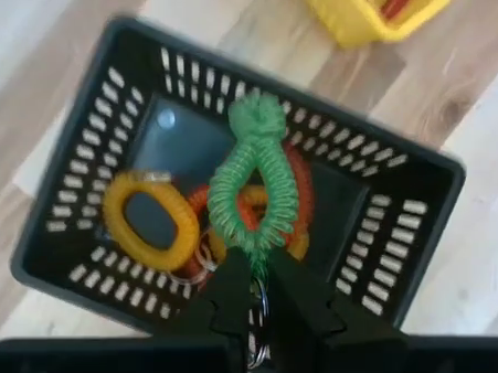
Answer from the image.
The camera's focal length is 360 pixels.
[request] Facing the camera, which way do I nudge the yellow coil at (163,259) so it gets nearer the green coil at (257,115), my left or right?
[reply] left
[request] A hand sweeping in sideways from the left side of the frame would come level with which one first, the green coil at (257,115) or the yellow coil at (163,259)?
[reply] the yellow coil
